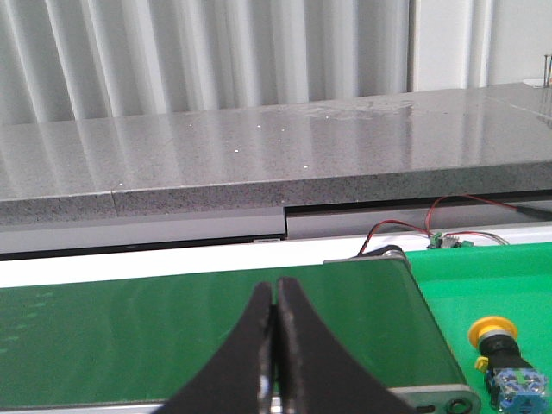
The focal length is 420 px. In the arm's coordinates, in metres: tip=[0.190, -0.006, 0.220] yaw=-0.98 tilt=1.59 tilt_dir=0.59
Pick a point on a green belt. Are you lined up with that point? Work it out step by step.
Green belt: at (173, 337)
Going straight down, the gripper lands: below the picture
Offset right in the picture ≈ -0.095 m
Offset up in the picture ≈ 0.171 m
Picture right, in the arm's axes = (cos(yaw), sin(yaw)) = (cos(-0.98), sin(-0.98)) = (0.557, -0.830)
Picture up, in the arm's axes = (-sin(yaw), cos(yaw)) = (0.830, 0.557)
Move = offset right × picture right + offset up × picture up = -0.095 × (0.557, -0.830) + 0.171 × (0.830, 0.557) = (0.089, 0.174) m
Target = tip + move = (0.190, -0.006) + (0.089, 0.174) = (0.279, 0.168) m
Length of the move = √(0.089² + 0.174²) = 0.195 m
Lined up (within 0.02 m)? 0.195 ≥ 0.02, so no
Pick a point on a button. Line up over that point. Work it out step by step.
Button: at (504, 359)
Going straight down, the gripper lands: below the picture
Offset right in the picture ≈ 0.152 m
Offset up in the picture ≈ 0.170 m
Picture right, in the arm's axes = (cos(yaw), sin(yaw)) = (cos(-0.98), sin(-0.98)) = (0.557, -0.830)
Picture up, in the arm's axes = (-sin(yaw), cos(yaw)) = (0.830, 0.557)
Move = offset right × picture right + offset up × picture up = 0.152 × (0.557, -0.830) + 0.170 × (0.830, 0.557) = (0.226, -0.031) m
Target = tip + move = (0.190, -0.006) + (0.226, -0.031) = (0.416, -0.037) m
Length of the move = √(0.226² + (-0.031)²) = 0.228 m
Already lined up (within 0.02 m)? 0.228 ≥ 0.02, so no
